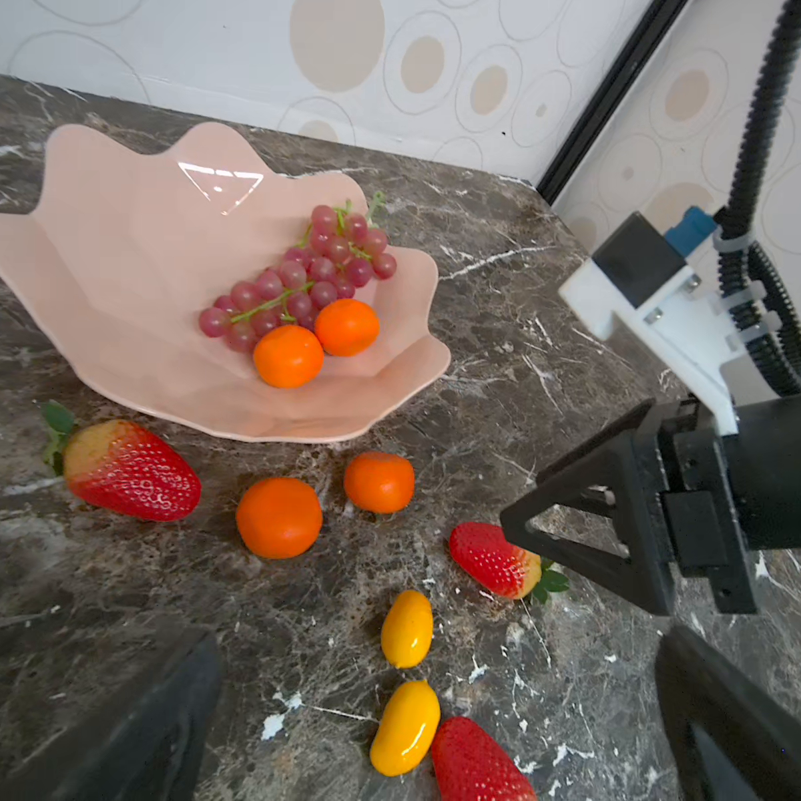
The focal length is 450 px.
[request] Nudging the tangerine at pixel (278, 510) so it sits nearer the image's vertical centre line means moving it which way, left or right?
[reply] Right.
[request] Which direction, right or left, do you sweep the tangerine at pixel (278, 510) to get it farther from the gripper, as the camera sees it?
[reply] Left.
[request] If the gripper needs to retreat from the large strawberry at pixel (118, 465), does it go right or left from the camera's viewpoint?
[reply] Right.
